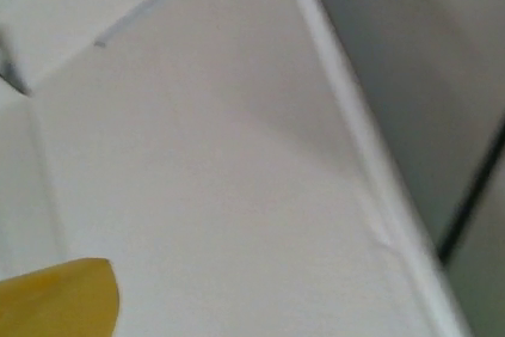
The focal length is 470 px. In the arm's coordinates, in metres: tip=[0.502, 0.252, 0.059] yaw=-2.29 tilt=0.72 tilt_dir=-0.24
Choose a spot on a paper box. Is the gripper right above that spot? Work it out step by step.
Paper box: pixel (188, 138)
Spot straight below the gripper: (383, 251)
Gap right in the image ≈ -0.068 m
Gap up in the image ≈ 0.036 m
Image right, in the arm's axes = (cos(yaw), sin(yaw)) = (cos(-2.29), sin(-2.29)) = (-0.659, -0.752)
Image up, in the arm's axes = (-sin(yaw), cos(yaw)) = (0.752, -0.659)
Move = gap right * image right + gap up * image up = -0.068 * (-0.659, -0.752) + 0.036 * (0.752, -0.659) = (0.072, 0.027) m
Goal = tip + move = (0.502, 0.252) + (0.072, 0.027) = (0.574, 0.279) m
Distance to move = sqrt(0.072^2 + 0.027^2) = 0.077 m
Lined up (within 0.02 m)? 0.077 >= 0.02, so no
